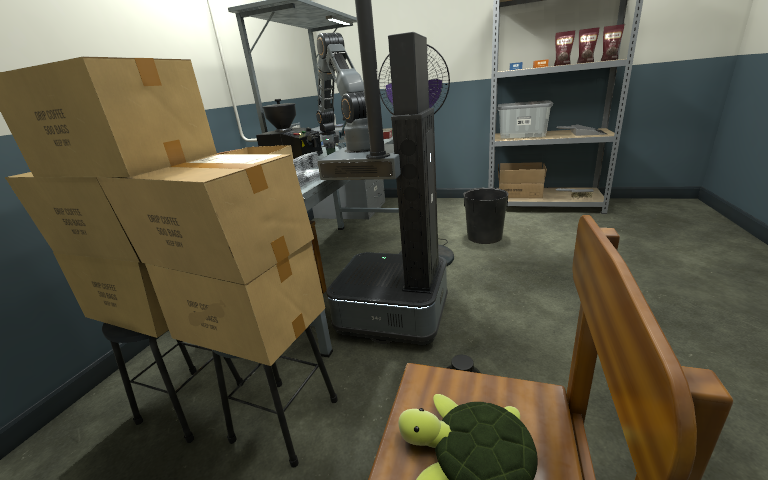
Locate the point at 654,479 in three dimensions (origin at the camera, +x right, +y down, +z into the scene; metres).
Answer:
(0.244, 0.216, 0.320)

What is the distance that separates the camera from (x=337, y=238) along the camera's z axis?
9.314 ft

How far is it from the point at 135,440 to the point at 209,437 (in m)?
0.277

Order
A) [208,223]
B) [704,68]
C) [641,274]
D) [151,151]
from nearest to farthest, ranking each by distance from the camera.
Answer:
1. [208,223]
2. [151,151]
3. [641,274]
4. [704,68]

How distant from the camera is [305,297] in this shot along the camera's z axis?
104.3cm

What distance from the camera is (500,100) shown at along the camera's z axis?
3.055 metres

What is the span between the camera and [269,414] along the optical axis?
4.383ft

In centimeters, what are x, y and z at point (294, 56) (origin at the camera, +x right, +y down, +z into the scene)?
(-74.2, -152.0, 294.6)

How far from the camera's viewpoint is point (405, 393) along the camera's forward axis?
0.812 metres

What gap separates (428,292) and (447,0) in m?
2.563

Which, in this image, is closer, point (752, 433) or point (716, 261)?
point (752, 433)

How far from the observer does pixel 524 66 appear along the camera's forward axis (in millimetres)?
2902

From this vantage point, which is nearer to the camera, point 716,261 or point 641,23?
point 716,261

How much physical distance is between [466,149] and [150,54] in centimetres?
246.8

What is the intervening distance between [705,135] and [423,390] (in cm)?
327.4

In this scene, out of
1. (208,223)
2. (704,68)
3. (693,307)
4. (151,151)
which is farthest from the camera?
(704,68)

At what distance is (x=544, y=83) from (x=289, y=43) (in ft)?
6.886

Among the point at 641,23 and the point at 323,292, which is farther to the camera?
the point at 641,23

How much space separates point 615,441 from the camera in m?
1.120

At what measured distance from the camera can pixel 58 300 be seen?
4.669ft

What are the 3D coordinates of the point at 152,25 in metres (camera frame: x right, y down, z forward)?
(-1.142, -1.059, 1.755)

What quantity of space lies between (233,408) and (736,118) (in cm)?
357.9

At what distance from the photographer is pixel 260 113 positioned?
1.954 m
